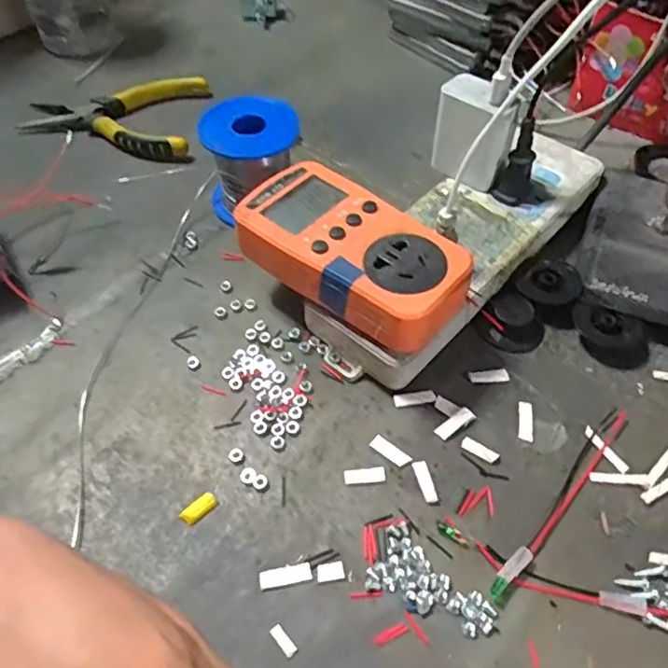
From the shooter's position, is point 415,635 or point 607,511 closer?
point 415,635

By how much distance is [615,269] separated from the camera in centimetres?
38.2

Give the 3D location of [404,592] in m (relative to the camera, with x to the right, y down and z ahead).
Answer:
(0.032, 0.116, 0.261)

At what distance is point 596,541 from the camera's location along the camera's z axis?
0.277m

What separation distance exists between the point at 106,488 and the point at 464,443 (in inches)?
7.35

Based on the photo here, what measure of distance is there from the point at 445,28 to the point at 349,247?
358 mm

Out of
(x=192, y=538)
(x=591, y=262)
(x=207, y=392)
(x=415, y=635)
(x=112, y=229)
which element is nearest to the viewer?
(x=415, y=635)

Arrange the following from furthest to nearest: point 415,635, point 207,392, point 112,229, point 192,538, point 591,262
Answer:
1. point 112,229
2. point 591,262
3. point 207,392
4. point 192,538
5. point 415,635

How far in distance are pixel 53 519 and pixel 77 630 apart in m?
0.111

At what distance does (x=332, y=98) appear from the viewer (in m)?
0.531

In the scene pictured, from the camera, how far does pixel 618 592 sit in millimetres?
262

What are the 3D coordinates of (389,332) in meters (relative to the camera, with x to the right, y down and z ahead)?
(0.028, -0.001, 0.292)

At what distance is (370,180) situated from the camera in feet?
1.498

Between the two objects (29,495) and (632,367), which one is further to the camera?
(632,367)

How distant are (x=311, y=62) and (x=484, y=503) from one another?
1.483 feet

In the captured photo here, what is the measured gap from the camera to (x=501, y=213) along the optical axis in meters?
0.383

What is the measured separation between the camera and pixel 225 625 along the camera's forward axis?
25.6 centimetres

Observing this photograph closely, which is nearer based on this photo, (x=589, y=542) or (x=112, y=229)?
(x=589, y=542)

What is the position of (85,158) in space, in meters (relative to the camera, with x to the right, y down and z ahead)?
(-0.216, -0.153, 0.507)

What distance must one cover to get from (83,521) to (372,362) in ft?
0.547

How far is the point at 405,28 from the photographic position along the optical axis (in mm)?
595

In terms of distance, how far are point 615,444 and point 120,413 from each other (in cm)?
26.9

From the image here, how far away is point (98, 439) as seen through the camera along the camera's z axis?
31.5cm
